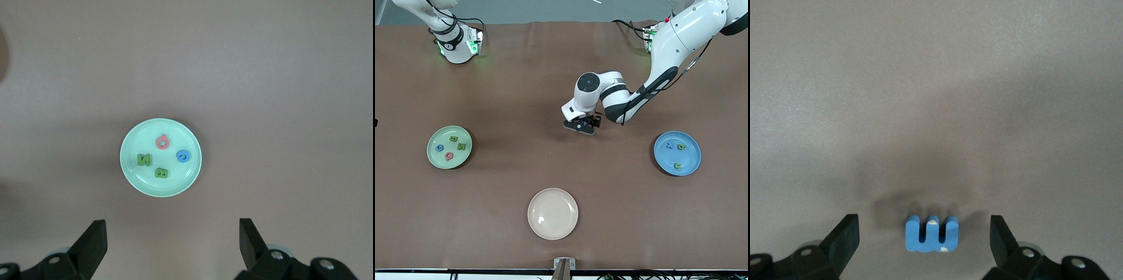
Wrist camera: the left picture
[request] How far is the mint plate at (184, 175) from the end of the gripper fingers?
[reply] approximately 16.1 inches
